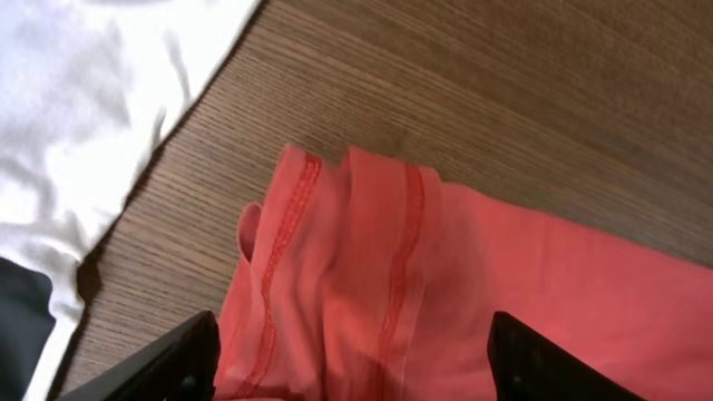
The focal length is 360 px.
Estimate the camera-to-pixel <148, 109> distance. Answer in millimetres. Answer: 144
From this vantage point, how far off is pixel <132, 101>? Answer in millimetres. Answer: 142
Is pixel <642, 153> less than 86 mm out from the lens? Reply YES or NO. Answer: NO.
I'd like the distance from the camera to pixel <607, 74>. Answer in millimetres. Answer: 200
